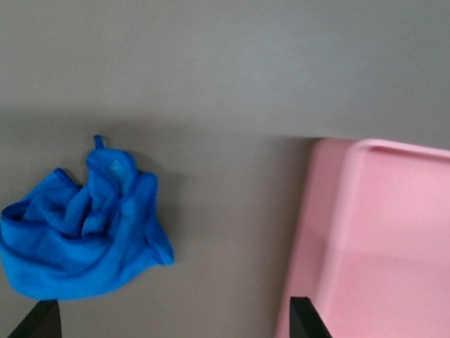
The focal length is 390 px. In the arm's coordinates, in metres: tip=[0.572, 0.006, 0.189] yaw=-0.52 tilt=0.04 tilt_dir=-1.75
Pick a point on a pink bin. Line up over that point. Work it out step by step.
Pink bin: pixel (404, 262)
Spot straight below the gripper: (183, 197)
Offset right in the picture ≈ 0.206 m
Offset up in the picture ≈ -0.066 m
Picture right, in the arm's axes = (cos(yaw), sin(yaw)) = (cos(-0.52), sin(-0.52)) = (0.868, -0.497)
Picture up, in the arm's axes = (-sin(yaw), cos(yaw)) = (0.497, 0.868)
Move = offset right · picture right + offset up · picture up = 0.206 · (0.868, -0.497) + (-0.066) · (0.497, 0.868) = (0.146, -0.160) m
Target = tip + move = (0.572, 0.006) + (0.146, -0.160) = (0.718, -0.154) m
Length of the move = √(0.146² + (-0.160)²) = 0.217 m
Lined up to begin with (within 0.02 m)? 0.217 ≥ 0.02, so no
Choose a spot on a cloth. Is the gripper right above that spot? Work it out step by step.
Cloth: pixel (74, 242)
Spot straight below the gripper: (183, 197)
Offset right in the picture ≈ -0.092 m
Offset up in the picture ≈ -0.028 m
Picture right, in the arm's axes = (cos(yaw), sin(yaw)) = (cos(-0.52), sin(-0.52)) = (0.868, -0.497)
Picture up, in the arm's axes = (-sin(yaw), cos(yaw)) = (0.497, 0.868)
Move = offset right · picture right + offset up · picture up = -0.092 · (0.868, -0.497) + (-0.028) · (0.497, 0.868) = (-0.094, 0.021) m
Target = tip + move = (0.572, 0.006) + (-0.094, 0.021) = (0.478, 0.027) m
Length of the move = √((-0.094)² + 0.021²) = 0.096 m
Lined up (within 0.02 m)? 0.096 ≥ 0.02, so no
